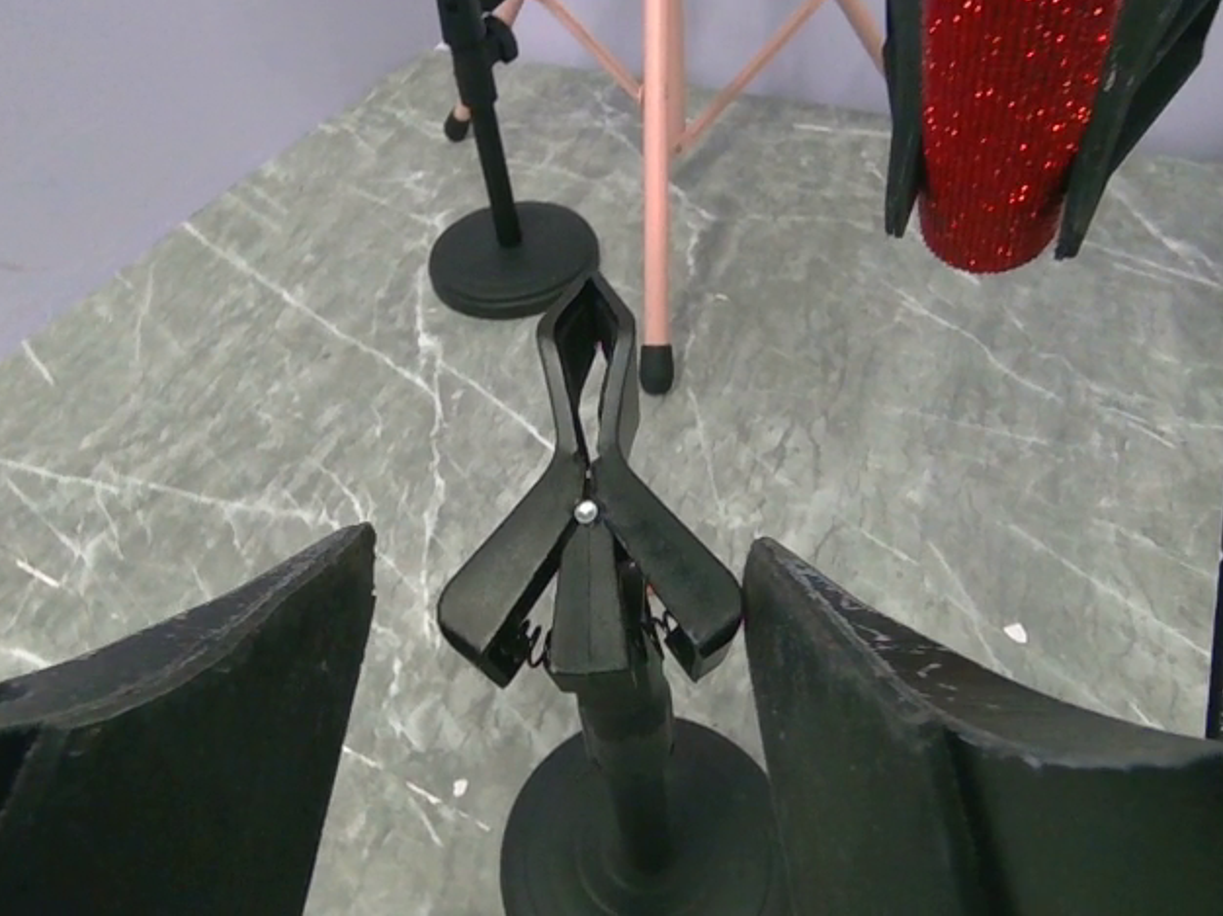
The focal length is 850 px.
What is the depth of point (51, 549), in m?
0.45
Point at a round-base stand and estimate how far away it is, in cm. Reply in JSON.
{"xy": [499, 282], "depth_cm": 53.8}
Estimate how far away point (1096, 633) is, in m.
0.36
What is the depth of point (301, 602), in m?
0.11
